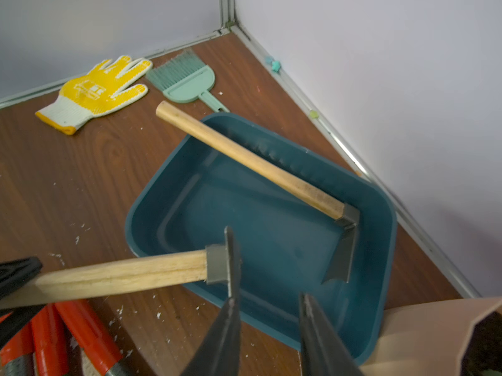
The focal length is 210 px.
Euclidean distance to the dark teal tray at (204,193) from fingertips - 31.3 centimeters
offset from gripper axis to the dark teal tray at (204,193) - left by 11.4 centimeters / down by 9.0 centimeters
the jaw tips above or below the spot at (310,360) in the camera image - above
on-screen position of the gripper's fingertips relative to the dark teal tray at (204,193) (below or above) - below
